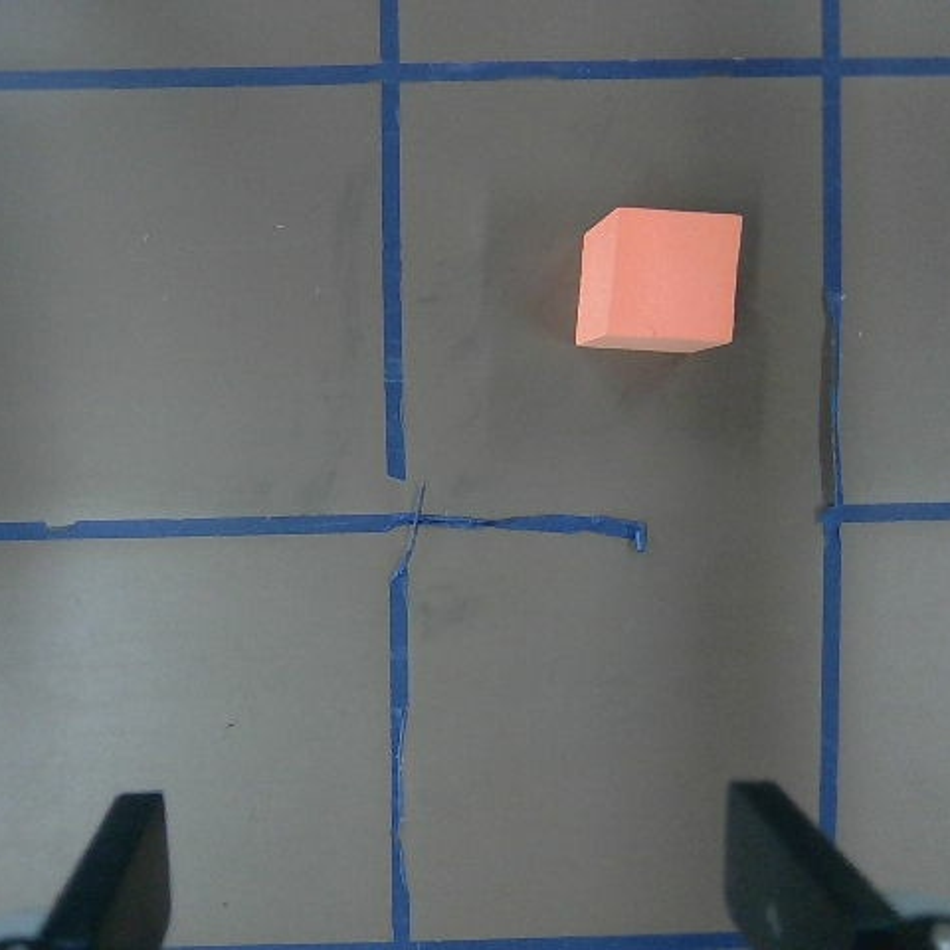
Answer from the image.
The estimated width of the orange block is 7.5 cm.
